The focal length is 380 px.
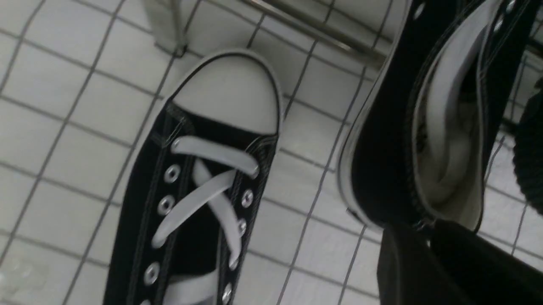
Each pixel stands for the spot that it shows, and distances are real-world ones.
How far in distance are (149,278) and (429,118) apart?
169 millimetres

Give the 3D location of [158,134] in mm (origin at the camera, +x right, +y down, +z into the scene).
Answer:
(-73, -14, 242)

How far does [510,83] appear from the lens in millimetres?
212

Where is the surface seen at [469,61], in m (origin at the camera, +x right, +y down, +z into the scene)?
(0.098, -0.048, 0.192)

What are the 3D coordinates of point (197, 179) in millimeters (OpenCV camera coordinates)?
(-44, 13, 224)

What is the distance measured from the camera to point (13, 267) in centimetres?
25.6

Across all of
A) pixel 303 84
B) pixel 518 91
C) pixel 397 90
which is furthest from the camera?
pixel 518 91

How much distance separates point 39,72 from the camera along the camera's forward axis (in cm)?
26.8

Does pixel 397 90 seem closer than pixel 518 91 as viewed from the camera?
Yes

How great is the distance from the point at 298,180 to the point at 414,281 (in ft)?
0.709

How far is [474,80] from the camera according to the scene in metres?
0.199

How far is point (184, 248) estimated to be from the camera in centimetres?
21.1

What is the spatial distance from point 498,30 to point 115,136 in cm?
24.7

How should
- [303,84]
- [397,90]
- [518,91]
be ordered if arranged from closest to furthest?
1. [397,90]
2. [303,84]
3. [518,91]

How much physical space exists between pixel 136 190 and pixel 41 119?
3.72 inches

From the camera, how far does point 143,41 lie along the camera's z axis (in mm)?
284

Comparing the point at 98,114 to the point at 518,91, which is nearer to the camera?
the point at 98,114

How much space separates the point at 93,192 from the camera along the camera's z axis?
27.0 cm

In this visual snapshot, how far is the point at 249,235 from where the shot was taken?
9.66 inches

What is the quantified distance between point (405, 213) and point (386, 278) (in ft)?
0.269

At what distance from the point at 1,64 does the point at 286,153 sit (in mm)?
210

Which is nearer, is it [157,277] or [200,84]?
[157,277]

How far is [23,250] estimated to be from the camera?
0.846 ft
